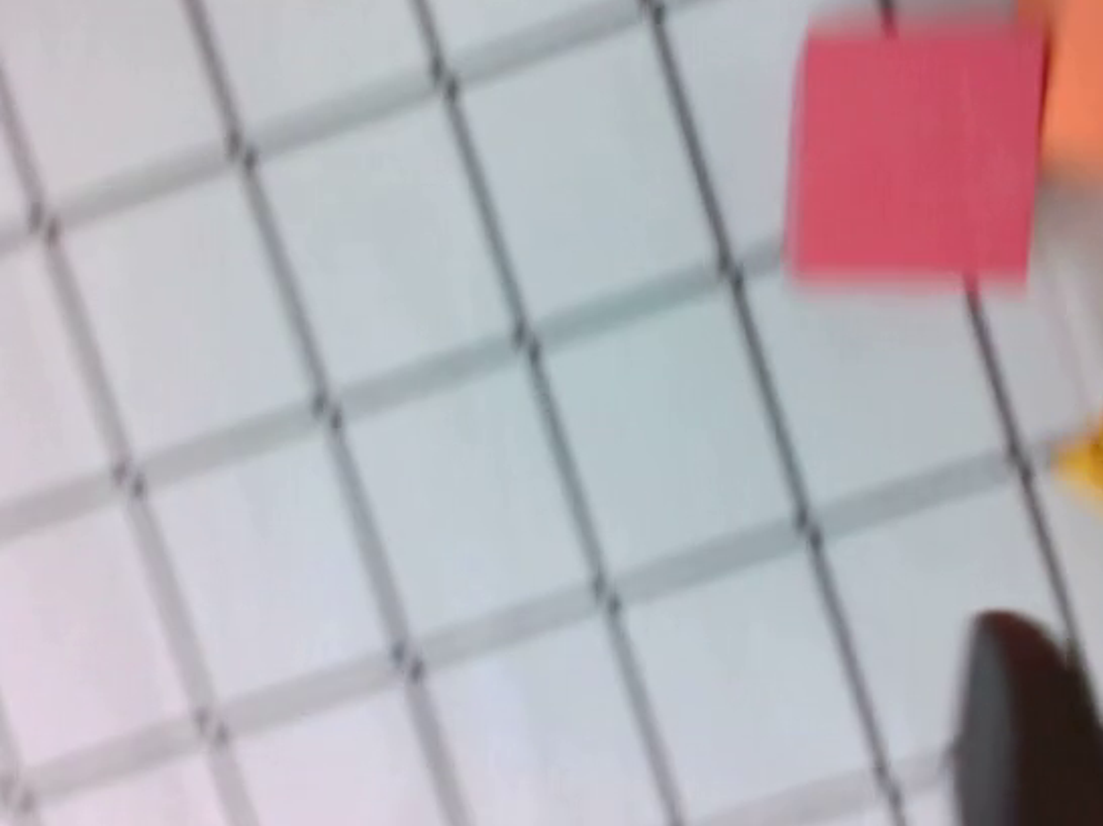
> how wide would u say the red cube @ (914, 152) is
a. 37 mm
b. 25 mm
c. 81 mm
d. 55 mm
a. 37 mm
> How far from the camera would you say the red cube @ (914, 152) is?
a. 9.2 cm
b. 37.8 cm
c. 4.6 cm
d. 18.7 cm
d. 18.7 cm
